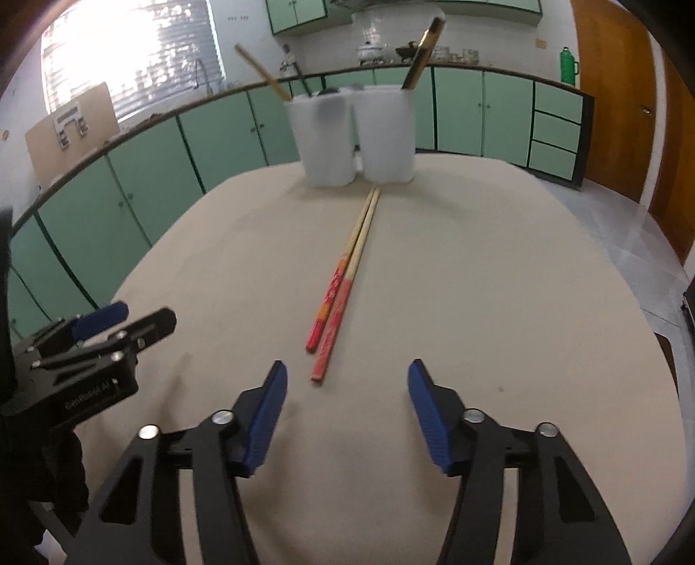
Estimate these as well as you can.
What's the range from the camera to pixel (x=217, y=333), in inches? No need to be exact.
7 in from the camera.
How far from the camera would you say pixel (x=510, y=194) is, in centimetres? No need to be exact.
Around 26 cm.
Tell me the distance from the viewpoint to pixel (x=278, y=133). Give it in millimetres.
1560 mm, roughly.
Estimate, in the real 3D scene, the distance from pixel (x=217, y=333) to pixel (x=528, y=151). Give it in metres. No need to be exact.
My estimate is 2.12 m.
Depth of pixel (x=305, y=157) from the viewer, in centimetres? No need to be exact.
Maybe 30 cm.
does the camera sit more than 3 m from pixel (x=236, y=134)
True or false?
false
